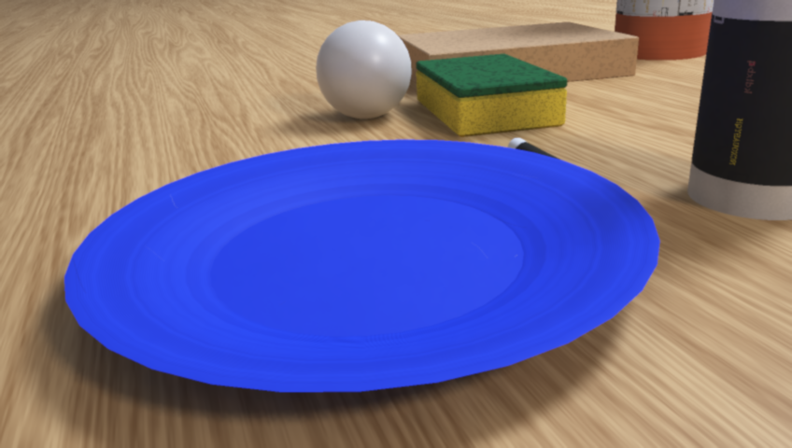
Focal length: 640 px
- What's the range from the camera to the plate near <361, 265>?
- Approximately 9.4 inches.
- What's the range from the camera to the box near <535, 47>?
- Approximately 20.5 inches.
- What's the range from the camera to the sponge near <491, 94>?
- Approximately 15.5 inches.
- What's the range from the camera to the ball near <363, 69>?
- Approximately 16.4 inches.
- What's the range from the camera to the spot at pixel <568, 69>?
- Approximately 21.0 inches.
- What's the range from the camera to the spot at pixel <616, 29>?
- Approximately 25.1 inches.
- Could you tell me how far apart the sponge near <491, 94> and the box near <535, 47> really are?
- Approximately 6.0 inches.
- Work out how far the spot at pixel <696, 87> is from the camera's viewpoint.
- Approximately 19.6 inches.
